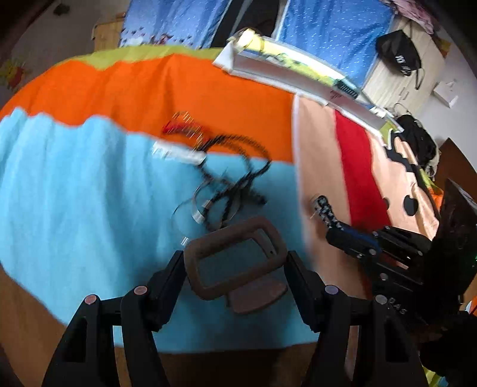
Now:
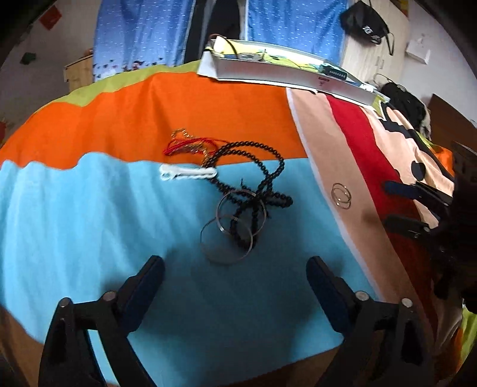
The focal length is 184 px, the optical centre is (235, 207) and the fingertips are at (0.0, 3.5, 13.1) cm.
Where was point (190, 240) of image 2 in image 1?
[164, 214]
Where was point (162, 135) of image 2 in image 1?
[165, 113]
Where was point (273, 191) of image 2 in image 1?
[252, 187]
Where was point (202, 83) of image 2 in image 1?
[215, 73]
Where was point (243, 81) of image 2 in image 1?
[254, 79]
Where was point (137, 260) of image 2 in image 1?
[113, 222]
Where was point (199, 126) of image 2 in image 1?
[201, 113]
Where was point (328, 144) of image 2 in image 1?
[320, 156]
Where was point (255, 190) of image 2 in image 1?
[236, 182]
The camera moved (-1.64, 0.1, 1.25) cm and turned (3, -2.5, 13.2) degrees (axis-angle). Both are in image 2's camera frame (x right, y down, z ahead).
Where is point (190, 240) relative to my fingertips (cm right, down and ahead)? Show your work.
In image 1: (164, 214)
Lens distortion: too large to triangulate
Depth: about 14.5 cm
Right of the camera: about -3.7 cm
Down from the camera: about 2.7 cm
Offset = (right, down, depth) - fingertips = (-3.7, 2.7, 14.5) - (0.0, 3.5, 13.1) = (-3.7, -0.8, 1.4) cm
Is that point where the fingertips would close? no
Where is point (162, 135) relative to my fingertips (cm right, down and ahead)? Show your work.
In image 1: (165, 113)
Lens distortion: too large to triangulate
Depth: about 20.3 cm
Right of the camera: about -9.1 cm
Down from the camera: about -9.0 cm
Offset = (right, down, depth) - fingertips = (-9.1, -9.0, 20.3) - (0.0, 3.5, 13.1) = (-9.1, -12.5, 7.2) cm
Is that point where the fingertips would close? no
